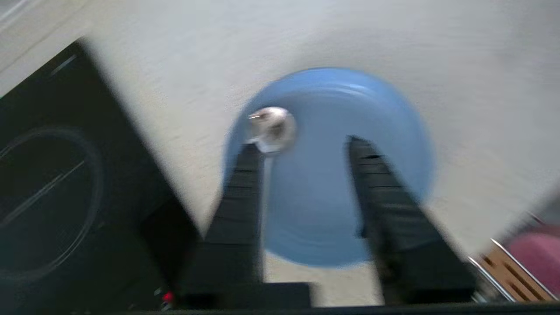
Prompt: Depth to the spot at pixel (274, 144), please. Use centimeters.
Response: Estimated at 29.8 centimeters.

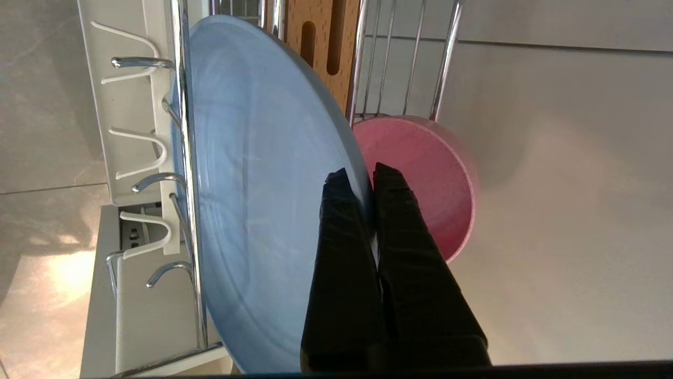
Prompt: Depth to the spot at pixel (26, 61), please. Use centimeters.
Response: Estimated at 54.2 centimeters.

